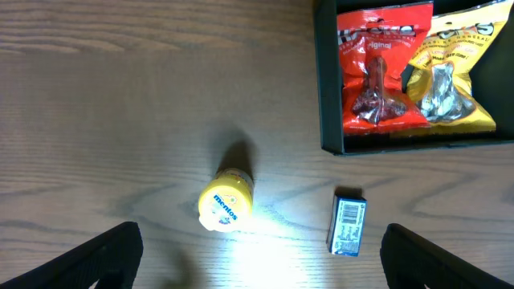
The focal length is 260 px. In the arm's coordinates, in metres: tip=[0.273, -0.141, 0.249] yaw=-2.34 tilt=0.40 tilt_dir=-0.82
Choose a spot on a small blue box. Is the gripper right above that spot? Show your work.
Small blue box: pixel (348, 213)
Spot straight below the gripper: (254, 158)
Gap right in the picture ≈ 0.123 m
Gap up in the picture ≈ -0.068 m
Picture right, in the arm's axes = (cos(yaw), sin(yaw)) = (cos(-2.34), sin(-2.34)) = (-0.696, -0.718)
Picture up, in the arm's axes = (-sin(yaw), cos(yaw)) = (0.718, -0.696)
Move = gap right × picture right + gap up × picture up = 0.123 × (-0.696, -0.718) + (-0.068) × (0.718, -0.696) = (-0.134, -0.041) m
New position = tip + move = (0.273, -0.141) + (-0.134, -0.041) = (0.139, -0.182) m
Length of the move = √((-0.134)² + (-0.041)²) = 0.140 m
Lined up (within 0.02 m)? 0.140 ≥ 0.02, so no
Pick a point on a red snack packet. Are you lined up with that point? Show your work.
Red snack packet: pixel (382, 32)
Spot straight below the gripper: (254, 158)
Gap right in the picture ≈ 0.143 m
Gap up in the picture ≈ 0.150 m
Picture right, in the arm's axes = (cos(yaw), sin(yaw)) = (cos(-2.34), sin(-2.34)) = (-0.696, -0.718)
Picture up, in the arm's axes = (-sin(yaw), cos(yaw)) = (0.718, -0.696)
Move = gap right × picture right + gap up × picture up = 0.143 × (-0.696, -0.718) + 0.150 × (0.718, -0.696) = (0.008, -0.207) m
New position = tip + move = (0.273, -0.141) + (0.008, -0.207) = (0.281, -0.348) m
Length of the move = √(0.008² + (-0.207)²) = 0.207 m
Lined up (within 0.02 m)? 0.207 ≥ 0.02, so no
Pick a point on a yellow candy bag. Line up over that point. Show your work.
Yellow candy bag: pixel (464, 30)
Spot straight below the gripper: (254, 158)
Gap right in the picture ≈ 0.233 m
Gap up in the picture ≈ 0.152 m
Picture right, in the arm's axes = (cos(yaw), sin(yaw)) = (cos(-2.34), sin(-2.34)) = (-0.696, -0.718)
Picture up, in the arm's axes = (-sin(yaw), cos(yaw)) = (0.718, -0.696)
Move = gap right × picture right + gap up × picture up = 0.233 × (-0.696, -0.718) + 0.152 × (0.718, -0.696) = (-0.053, -0.273) m
New position = tip + move = (0.273, -0.141) + (-0.053, -0.273) = (0.220, -0.414) m
Length of the move = √((-0.053)² + (-0.273)²) = 0.278 m
Lined up before the move (within 0.02 m)? 0.278 ≥ 0.02, so no
